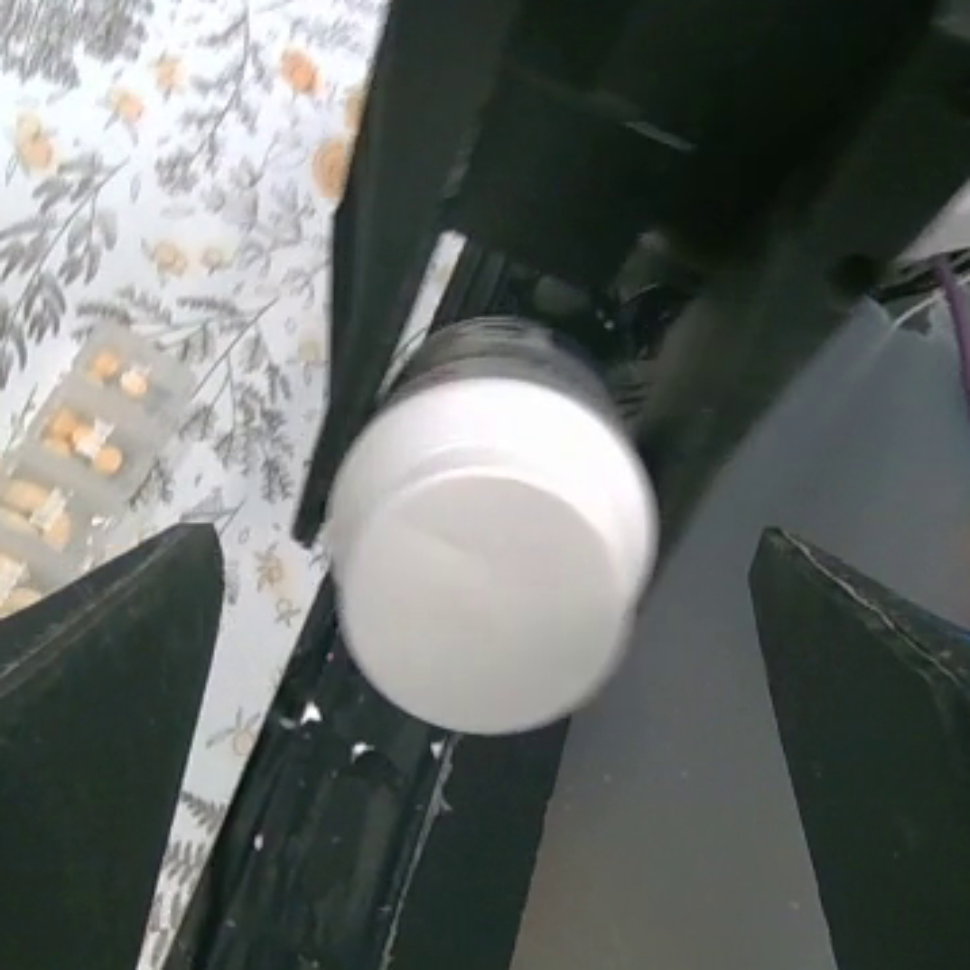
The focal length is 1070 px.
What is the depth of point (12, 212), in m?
0.388
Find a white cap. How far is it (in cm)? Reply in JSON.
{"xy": [491, 524], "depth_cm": 13.8}
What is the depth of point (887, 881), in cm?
9.8
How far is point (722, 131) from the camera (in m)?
0.186
